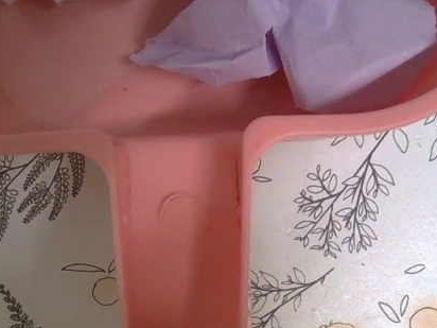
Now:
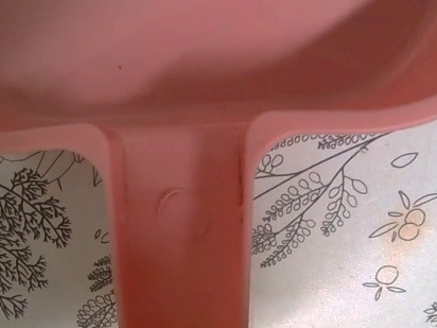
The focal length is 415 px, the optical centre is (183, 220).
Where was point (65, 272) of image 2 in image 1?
out of view
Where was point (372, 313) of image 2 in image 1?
hidden
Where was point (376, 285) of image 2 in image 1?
hidden
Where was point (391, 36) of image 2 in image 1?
out of view
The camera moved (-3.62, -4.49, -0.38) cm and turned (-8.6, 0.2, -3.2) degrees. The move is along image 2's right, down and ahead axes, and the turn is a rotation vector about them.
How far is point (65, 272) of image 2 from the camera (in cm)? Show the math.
In image 1: out of view, so can't triangulate
Depth ≈ 11.5 cm
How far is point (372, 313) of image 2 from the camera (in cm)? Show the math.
In image 1: hidden, so can't triangulate
Depth ≈ 11.3 cm
